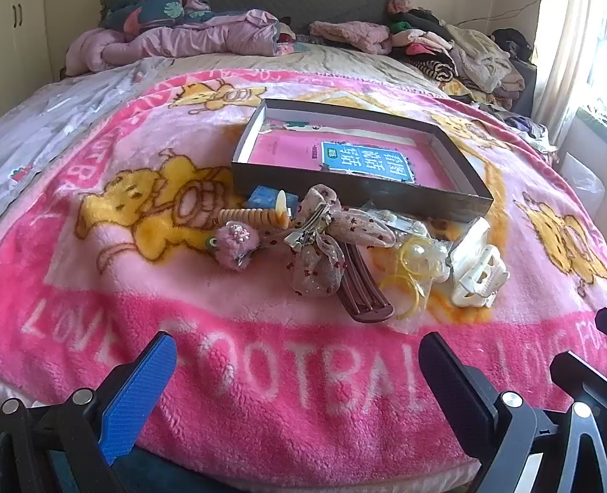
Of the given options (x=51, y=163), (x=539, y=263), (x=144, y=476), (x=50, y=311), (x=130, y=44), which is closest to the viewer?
(x=144, y=476)

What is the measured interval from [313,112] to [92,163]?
0.358 m

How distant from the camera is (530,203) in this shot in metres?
0.404

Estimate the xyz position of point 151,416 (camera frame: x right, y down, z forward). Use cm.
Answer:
(-10.3, 11.5, 15.7)

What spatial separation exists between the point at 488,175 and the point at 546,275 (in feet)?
0.733

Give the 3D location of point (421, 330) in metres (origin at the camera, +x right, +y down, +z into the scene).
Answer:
(0.096, 0.067, 0.221)

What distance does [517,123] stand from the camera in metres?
1.161

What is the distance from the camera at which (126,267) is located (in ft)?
0.674

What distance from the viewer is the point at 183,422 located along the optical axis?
15.9 centimetres

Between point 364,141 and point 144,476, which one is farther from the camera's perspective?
point 364,141

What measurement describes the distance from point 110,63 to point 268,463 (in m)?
1.651

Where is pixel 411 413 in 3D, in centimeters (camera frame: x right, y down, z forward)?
(8.0, 12.0, 17.9)

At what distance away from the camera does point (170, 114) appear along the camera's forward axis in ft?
1.551

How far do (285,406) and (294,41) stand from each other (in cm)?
191.0

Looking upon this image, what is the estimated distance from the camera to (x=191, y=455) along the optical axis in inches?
6.04

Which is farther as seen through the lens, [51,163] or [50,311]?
[51,163]

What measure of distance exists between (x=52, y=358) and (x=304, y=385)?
0.667 ft

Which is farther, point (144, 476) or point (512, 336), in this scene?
point (512, 336)

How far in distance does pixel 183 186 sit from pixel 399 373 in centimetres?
28.7

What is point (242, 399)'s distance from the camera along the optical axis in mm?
170

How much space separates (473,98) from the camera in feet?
4.661

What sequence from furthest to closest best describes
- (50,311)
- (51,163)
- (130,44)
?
(130,44) > (51,163) > (50,311)

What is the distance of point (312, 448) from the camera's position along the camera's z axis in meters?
0.162
